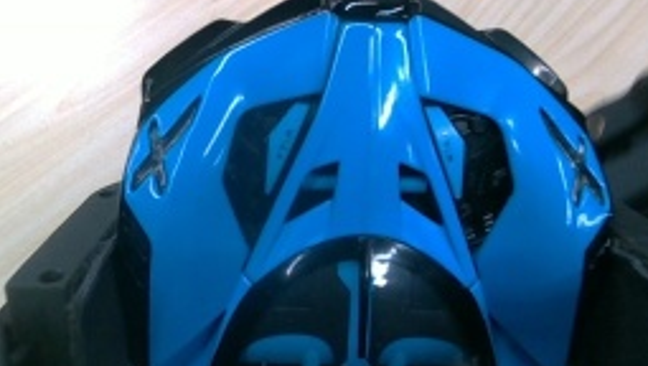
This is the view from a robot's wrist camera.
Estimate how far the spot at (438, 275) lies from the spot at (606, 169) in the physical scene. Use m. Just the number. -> 0.089
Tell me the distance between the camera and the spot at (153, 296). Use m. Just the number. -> 0.070
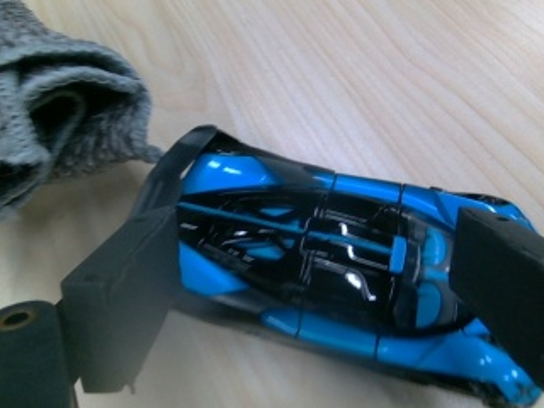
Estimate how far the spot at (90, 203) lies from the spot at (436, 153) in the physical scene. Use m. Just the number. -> 0.159
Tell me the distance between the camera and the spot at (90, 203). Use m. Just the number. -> 0.171
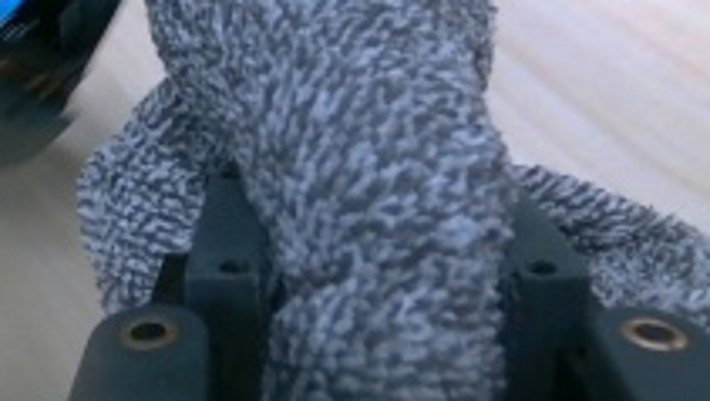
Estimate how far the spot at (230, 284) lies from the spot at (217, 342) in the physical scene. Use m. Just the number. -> 0.006
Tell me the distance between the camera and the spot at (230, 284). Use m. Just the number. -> 0.074
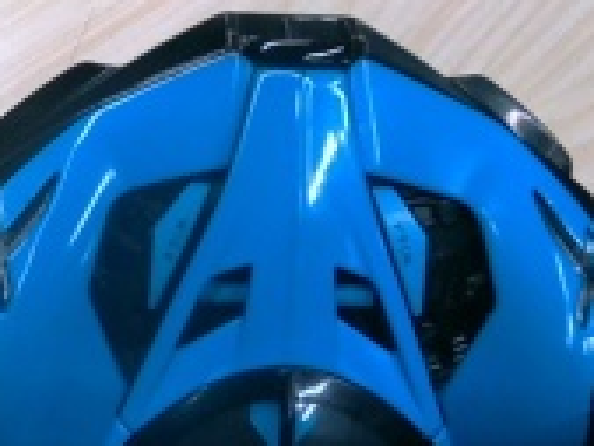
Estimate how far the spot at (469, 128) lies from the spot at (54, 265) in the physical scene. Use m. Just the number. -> 0.039
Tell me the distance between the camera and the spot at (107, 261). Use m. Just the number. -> 0.067
